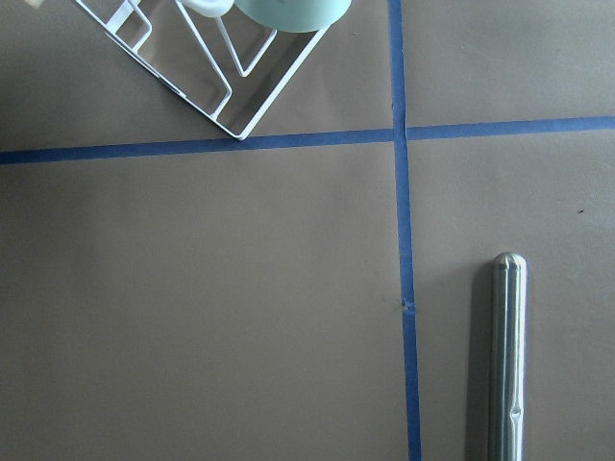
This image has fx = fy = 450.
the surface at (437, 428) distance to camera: 0.349 m.
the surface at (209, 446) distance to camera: 0.352 m.
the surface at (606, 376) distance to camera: 0.346 m.
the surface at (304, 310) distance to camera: 0.348 m.
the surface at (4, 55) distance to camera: 0.345 m.
